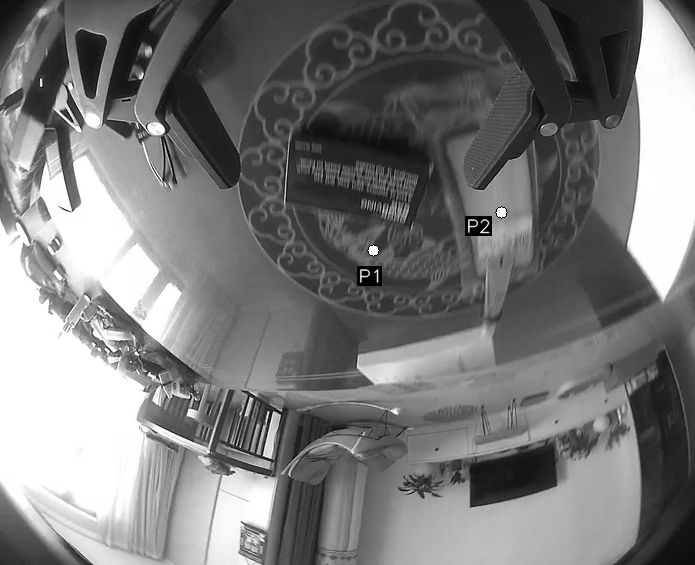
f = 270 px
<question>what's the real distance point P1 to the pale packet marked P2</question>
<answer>5.1 inches</answer>
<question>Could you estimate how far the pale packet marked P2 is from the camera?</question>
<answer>8.2 inches</answer>
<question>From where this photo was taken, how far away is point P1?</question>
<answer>10.6 inches</answer>
